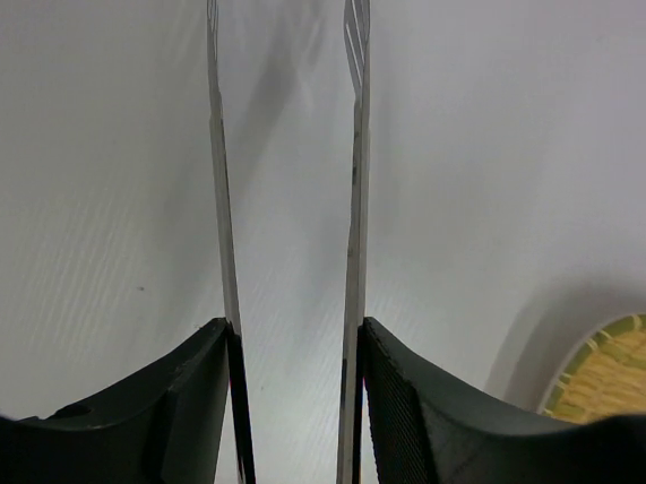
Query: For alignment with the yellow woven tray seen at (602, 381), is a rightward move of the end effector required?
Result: Yes
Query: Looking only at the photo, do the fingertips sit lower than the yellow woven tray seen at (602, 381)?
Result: No.
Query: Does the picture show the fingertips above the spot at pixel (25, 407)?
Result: Yes.
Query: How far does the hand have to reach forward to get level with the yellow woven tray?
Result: Roughly 1.7 inches.
